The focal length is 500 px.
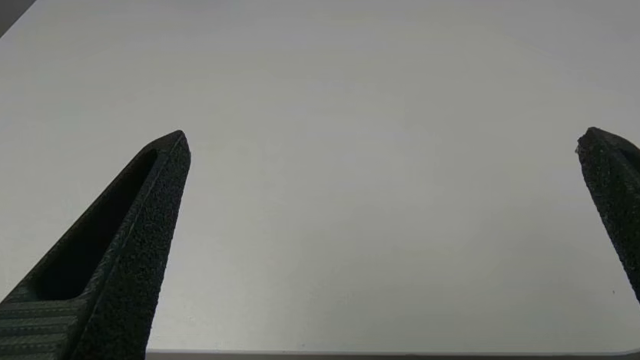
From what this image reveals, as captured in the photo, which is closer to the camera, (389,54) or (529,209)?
(529,209)

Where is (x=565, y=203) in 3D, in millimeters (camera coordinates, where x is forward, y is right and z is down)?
(260, 133, 13)

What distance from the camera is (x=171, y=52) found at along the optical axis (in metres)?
0.374

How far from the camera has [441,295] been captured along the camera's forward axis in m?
0.230

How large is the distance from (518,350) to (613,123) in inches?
6.77

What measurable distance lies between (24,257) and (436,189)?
0.217m

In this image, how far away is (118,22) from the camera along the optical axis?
0.407 meters

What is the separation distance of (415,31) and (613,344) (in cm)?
26.0

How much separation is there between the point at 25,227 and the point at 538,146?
0.954 feet

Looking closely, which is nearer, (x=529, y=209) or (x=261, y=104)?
(x=529, y=209)

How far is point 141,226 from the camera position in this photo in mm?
94

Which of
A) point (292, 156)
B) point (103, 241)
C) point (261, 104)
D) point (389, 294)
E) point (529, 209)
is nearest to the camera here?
point (103, 241)

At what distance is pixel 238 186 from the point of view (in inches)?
11.10

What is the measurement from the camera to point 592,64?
13.46 inches

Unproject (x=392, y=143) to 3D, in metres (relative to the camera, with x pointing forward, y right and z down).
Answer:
(0.298, 0.045, -0.023)

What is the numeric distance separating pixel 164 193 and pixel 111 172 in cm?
21.0

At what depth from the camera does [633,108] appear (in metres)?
0.308

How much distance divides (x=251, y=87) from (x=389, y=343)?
0.650ft

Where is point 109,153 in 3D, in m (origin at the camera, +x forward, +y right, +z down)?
(0.306, -0.126, -0.017)

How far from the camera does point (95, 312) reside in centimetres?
7.6

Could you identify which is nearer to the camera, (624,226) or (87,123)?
(624,226)

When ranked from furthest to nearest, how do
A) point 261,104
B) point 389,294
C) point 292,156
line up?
point 261,104, point 292,156, point 389,294

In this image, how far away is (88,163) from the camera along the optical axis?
0.301 m
